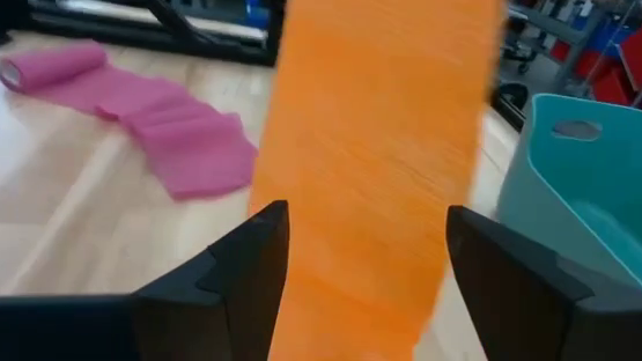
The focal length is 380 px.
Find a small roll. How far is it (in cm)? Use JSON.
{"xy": [30, 71], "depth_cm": 37.3}
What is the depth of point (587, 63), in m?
2.828
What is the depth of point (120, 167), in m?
0.319
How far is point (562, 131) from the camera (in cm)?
37.3
